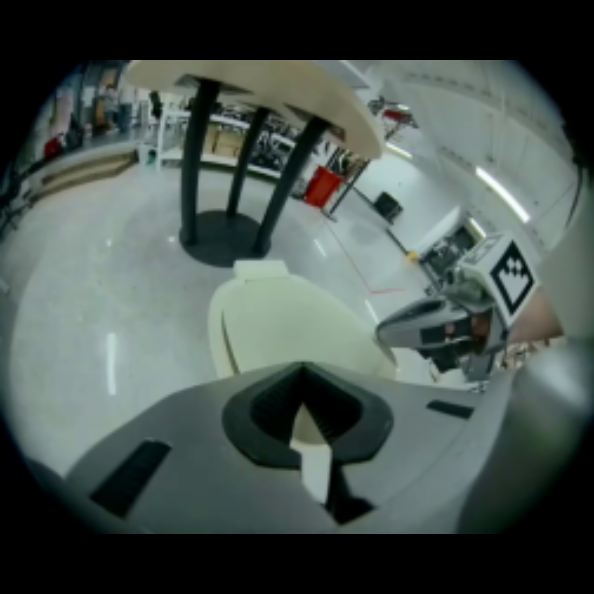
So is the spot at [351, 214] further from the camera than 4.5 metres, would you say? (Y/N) N.
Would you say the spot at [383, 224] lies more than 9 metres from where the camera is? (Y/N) N.
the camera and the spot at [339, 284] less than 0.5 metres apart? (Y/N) N.
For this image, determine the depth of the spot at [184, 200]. Approximately 0.42 metres.
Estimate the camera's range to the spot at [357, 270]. Approximately 1.33 metres.
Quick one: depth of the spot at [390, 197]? Approximately 3.39 metres.
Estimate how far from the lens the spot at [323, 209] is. Approximately 1.84 metres.
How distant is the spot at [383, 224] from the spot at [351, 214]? Approximately 2.47 metres.
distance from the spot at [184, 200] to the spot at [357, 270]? Approximately 1.41 metres.
